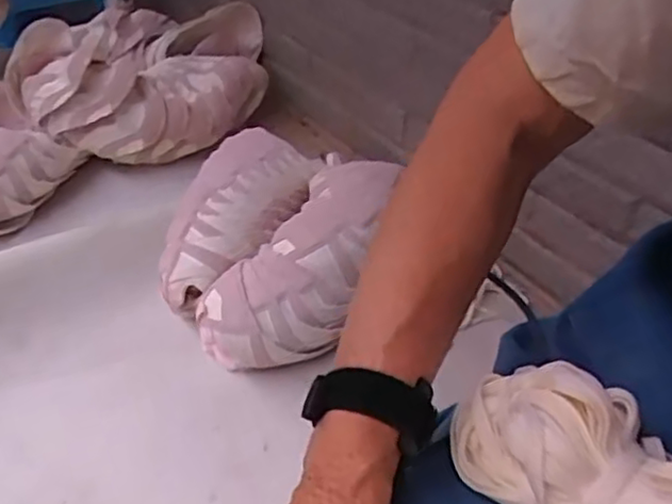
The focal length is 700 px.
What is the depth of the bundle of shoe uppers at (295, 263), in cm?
90.1
